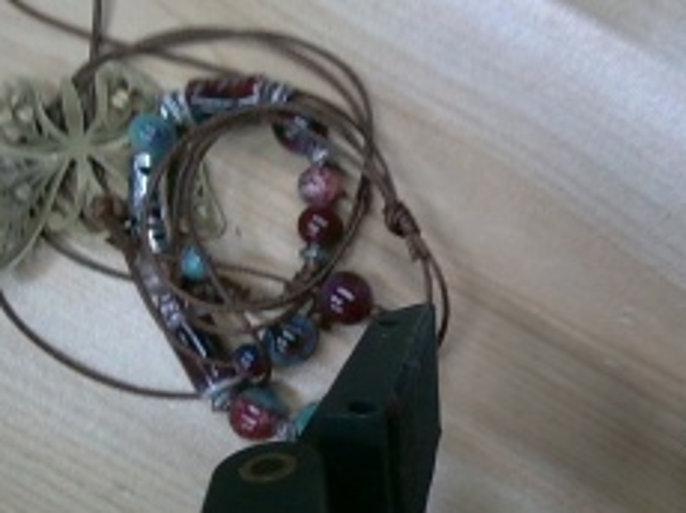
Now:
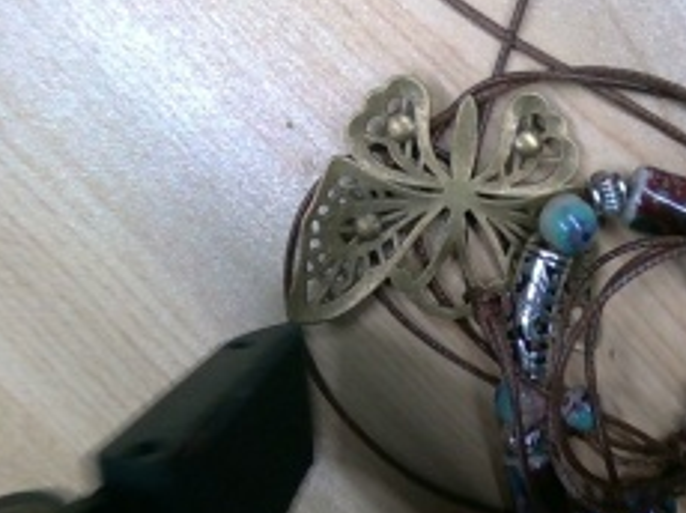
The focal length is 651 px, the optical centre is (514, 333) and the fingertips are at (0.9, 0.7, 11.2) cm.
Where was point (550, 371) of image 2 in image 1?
[168, 242]
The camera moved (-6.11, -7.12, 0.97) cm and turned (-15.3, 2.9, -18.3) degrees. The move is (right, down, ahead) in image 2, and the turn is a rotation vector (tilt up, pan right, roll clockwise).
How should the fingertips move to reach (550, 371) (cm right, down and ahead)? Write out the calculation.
Match in image 1: (168, 242)
Lens distortion: small
With the camera's turn undone = (168, 242) rotated by (15.3, -2.9, 18.3) degrees = (169, -79)
Parallax in y = -79 - 371 = -450 px
Pixels from centre = -79 - 333 = -412 px
Depth = (focal length · move down - pixels from centre · move ahead) / parallax = (651 · (-7.12) - (-412) · 0.97) / (-450) = (-4635.12 - (-399.64)) / (-450) = -4235.48 / (-450) = 9.4 cm
Right of the camera = (x - centre x) · depth / focal length = (550 - 514) · 9.4 / 651 = 0.5 cm
Down from the camera = (y - centre y) · depth / focal length = (371 - 333) · 9.4 / 651 = 0.5 cm
Offset = (right, down, depth) - fingertips = (0.5, 0.5, 9.4) - (0.9, 0.7, 11.2) = (-0.4, -0.2, -1.8) cm
Between the fingers? yes
